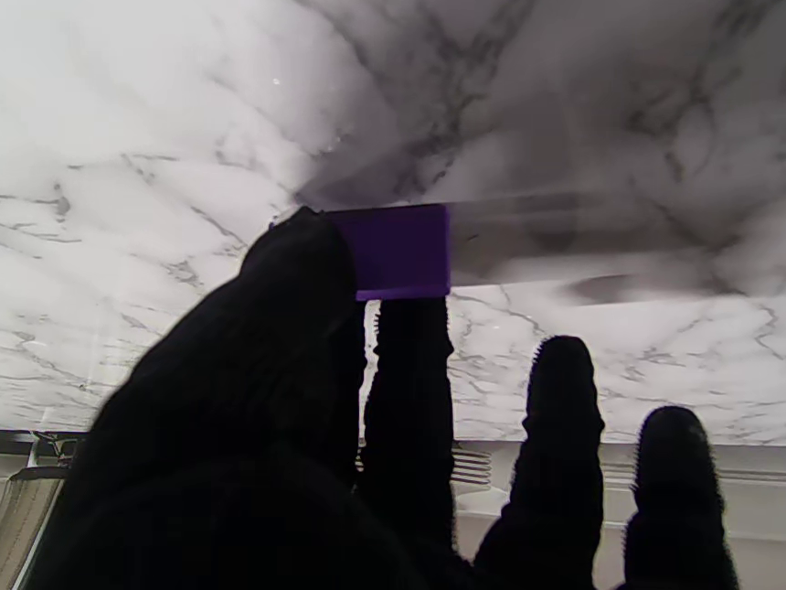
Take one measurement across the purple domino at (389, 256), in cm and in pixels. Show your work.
True size ≈ 2.1 cm
Opposite edges: (386, 208), (392, 299)
Apparent size = √((392 − 386)² + (299 − 208)²) = 91 px
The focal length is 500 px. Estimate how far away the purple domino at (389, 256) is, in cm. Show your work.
Depth = focal length × true size / apparent size = 500 × 2.1 / 91 = 11.5 cm
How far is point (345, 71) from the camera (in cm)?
7.9
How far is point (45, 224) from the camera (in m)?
0.13
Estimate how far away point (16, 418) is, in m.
0.51
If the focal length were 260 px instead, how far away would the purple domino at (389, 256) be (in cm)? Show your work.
Depth = focal length × true size / apparent size = 260 × 2.1 / 91 = 6.0 cm
